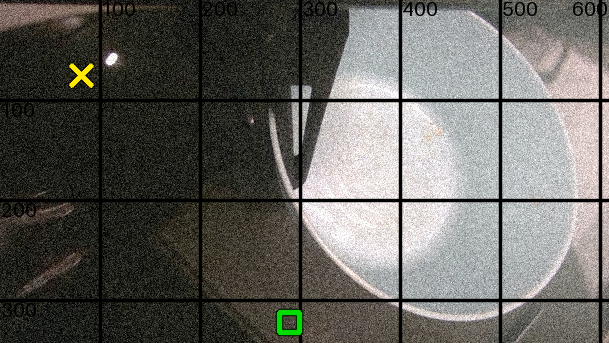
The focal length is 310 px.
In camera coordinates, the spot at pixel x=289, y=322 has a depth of 30 centimeters.
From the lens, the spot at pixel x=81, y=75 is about 27 centimeters away.
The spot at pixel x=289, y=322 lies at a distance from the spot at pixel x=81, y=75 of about 30 centimeters.
